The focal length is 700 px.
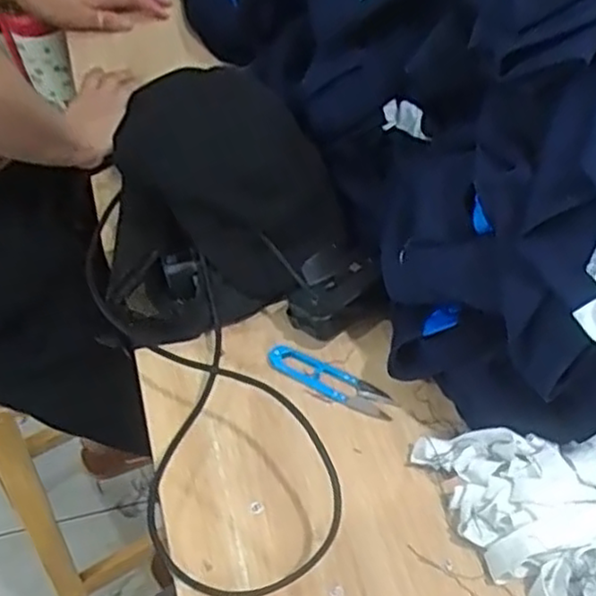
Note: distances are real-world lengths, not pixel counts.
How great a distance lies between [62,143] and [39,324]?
0.531 feet

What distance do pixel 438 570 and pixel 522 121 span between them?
320 mm

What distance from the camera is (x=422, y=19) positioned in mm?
606

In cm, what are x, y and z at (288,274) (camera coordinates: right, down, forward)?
(-0.6, -1.7, 65.0)

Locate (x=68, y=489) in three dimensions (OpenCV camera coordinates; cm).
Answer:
(-44.3, 37.7, 136.6)

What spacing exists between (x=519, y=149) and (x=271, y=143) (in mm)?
283

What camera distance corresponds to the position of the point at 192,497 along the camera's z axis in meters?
0.536

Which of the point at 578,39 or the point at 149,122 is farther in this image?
the point at 149,122

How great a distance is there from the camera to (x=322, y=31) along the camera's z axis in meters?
0.653

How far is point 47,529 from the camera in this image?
3.081 feet

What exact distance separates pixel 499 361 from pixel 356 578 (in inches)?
7.65

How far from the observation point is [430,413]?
0.599 m

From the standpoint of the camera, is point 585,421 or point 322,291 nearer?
point 585,421

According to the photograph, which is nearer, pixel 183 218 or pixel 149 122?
pixel 183 218

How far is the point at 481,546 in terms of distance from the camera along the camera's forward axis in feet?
1.647

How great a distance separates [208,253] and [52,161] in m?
0.172

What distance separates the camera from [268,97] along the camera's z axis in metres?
0.694

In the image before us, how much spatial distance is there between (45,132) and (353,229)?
268mm

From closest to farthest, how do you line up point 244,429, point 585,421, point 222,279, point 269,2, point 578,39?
point 578,39 < point 585,421 < point 244,429 < point 222,279 < point 269,2

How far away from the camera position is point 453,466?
1.781 ft

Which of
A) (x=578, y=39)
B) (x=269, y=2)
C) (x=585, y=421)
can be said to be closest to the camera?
(x=578, y=39)

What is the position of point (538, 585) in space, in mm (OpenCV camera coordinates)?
(177, 211, 477)

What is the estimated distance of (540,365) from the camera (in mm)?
468
